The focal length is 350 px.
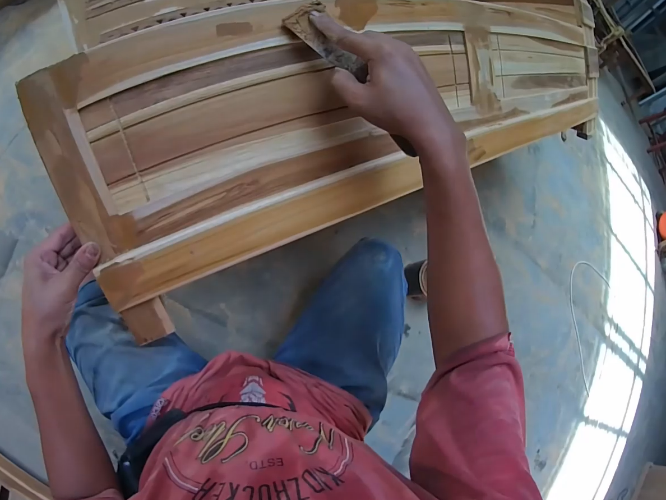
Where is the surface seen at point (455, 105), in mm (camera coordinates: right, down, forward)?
(189, -207, 456)

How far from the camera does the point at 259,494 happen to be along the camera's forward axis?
23.1 cm

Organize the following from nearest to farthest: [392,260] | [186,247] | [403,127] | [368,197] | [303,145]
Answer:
[403,127], [186,247], [303,145], [368,197], [392,260]

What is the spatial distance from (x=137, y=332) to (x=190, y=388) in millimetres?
177

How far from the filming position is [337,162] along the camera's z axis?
1.284ft

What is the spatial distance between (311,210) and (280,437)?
0.246 meters

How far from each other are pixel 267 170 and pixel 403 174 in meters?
0.171

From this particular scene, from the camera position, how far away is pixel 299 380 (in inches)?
19.97

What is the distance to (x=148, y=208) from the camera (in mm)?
292

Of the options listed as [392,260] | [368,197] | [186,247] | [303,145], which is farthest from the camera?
[392,260]

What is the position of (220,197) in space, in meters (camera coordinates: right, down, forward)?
(-0.109, -0.053, 0.326)

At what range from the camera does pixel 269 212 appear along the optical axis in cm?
35.4

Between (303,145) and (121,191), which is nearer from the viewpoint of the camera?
(121,191)

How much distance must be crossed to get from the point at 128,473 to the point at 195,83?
1.684 ft

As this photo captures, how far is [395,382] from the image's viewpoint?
90.7 cm

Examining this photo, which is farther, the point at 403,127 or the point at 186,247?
the point at 186,247

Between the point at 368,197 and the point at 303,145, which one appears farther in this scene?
the point at 368,197

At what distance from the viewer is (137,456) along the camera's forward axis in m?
0.349

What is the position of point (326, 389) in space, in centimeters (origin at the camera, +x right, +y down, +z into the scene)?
(-0.2, 21.2, 50.1)

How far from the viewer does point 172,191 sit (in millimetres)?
299

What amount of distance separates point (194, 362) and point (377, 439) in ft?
2.049

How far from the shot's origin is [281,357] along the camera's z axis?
55.2cm

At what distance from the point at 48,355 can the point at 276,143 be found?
320 millimetres
